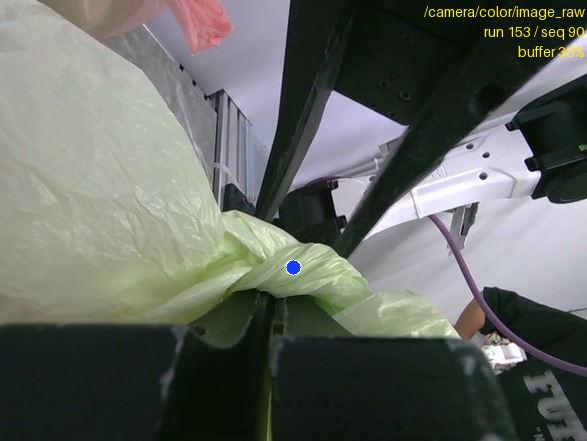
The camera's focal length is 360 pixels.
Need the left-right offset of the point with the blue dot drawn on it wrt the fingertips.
Right: 0.7 cm
